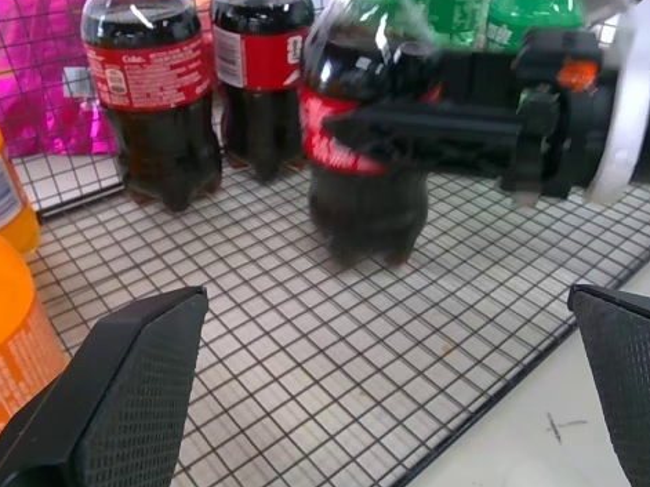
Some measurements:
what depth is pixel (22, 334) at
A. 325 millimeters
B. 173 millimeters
B
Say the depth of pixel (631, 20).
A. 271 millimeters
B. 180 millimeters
B
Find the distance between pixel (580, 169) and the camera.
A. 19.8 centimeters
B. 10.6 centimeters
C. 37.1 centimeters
A
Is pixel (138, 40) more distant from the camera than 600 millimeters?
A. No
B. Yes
A
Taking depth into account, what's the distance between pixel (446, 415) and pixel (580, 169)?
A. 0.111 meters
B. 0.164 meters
A
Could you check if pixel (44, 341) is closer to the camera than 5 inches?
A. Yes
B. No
B
